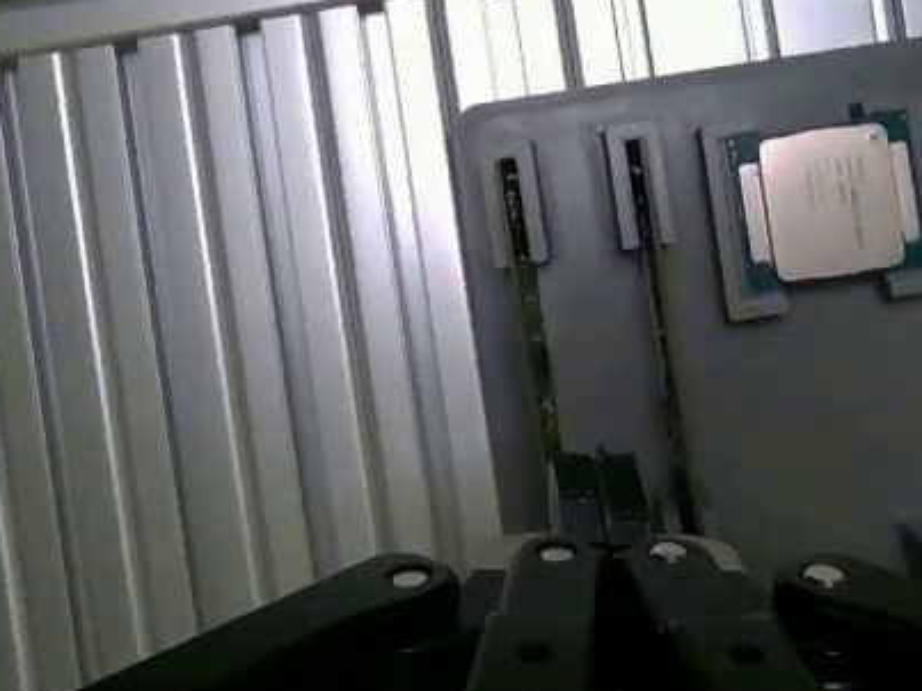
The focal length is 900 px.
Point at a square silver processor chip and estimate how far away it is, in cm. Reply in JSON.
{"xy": [829, 179], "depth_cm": 25.6}
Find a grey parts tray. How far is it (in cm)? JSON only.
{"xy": [849, 412], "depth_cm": 26.9}
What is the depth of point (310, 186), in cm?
28.4
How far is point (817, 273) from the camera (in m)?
0.257
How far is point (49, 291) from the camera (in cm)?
28.7
